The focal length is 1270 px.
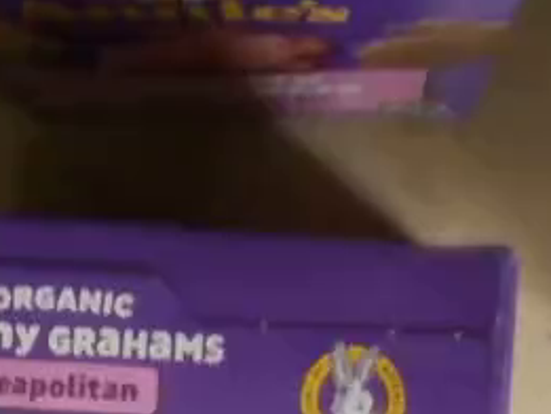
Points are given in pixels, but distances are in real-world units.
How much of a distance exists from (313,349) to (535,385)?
0.691 feet

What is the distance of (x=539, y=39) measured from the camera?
395 millimetres

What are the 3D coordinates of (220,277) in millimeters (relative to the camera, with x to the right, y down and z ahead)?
(-8, 11, 193)

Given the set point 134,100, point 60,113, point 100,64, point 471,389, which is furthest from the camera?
point 60,113

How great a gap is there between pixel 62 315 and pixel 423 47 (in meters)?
0.126

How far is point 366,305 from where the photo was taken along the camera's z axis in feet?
0.629

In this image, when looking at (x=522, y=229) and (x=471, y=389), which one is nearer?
(x=471, y=389)

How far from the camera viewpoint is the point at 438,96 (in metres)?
0.352

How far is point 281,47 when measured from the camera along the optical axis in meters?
0.289

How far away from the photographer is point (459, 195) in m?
0.391

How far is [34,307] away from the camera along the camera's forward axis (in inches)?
7.66

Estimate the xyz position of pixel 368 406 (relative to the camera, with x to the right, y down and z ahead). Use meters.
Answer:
(0.014, 0.030, 0.189)

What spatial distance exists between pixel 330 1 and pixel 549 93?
0.159 metres

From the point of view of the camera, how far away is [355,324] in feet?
0.628

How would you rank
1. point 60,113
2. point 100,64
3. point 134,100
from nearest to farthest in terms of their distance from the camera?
point 100,64 → point 134,100 → point 60,113

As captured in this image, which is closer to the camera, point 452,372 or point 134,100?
point 452,372

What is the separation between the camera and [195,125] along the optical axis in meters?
0.397

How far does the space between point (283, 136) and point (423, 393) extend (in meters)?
0.215

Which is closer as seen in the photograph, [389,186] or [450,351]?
[450,351]

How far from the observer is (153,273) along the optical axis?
194 millimetres

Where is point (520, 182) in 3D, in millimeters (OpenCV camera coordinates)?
(76, -8, 390)

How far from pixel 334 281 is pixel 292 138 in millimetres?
207
